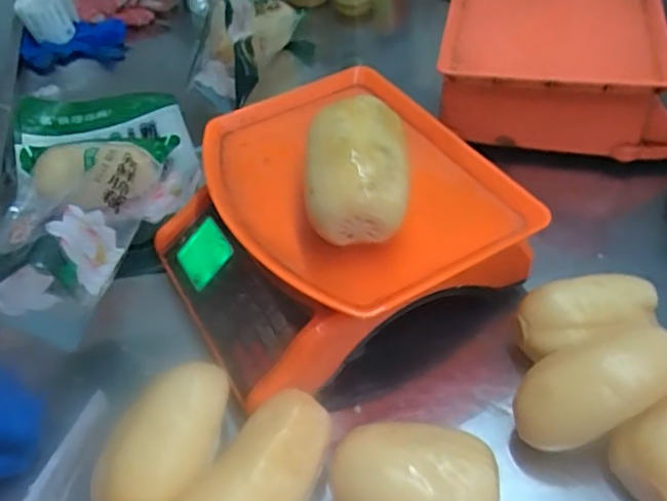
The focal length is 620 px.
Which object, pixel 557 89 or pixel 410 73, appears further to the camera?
pixel 410 73

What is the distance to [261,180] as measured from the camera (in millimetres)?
569

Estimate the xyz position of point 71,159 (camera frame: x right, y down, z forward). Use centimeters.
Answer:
(-27.2, -9.4, 64.6)

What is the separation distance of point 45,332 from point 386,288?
0.323 meters

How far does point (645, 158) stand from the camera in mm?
701

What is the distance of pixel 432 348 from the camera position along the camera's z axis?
585 millimetres

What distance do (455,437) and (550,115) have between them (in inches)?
15.66

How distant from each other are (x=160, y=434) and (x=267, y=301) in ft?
0.456

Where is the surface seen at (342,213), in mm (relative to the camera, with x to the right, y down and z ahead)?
(6, -27, 451)

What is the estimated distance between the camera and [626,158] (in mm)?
705

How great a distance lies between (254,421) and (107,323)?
260 mm

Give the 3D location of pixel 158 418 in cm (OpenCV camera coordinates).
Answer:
(-12.7, 12.2, 45.2)

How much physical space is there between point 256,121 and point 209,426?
30.8 cm

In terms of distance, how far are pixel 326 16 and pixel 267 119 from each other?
0.497m

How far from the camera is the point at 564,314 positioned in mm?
503

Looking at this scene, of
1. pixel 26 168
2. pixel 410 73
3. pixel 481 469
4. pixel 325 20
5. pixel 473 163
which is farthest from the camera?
pixel 410 73

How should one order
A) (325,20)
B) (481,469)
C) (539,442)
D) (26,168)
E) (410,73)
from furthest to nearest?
1. (410,73)
2. (325,20)
3. (26,168)
4. (539,442)
5. (481,469)

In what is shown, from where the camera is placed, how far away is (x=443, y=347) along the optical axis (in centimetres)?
58.5

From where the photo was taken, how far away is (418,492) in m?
0.411

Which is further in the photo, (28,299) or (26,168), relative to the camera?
(26,168)

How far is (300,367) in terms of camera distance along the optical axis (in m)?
0.487

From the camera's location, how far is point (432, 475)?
1.363 feet

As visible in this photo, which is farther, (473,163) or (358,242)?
(473,163)
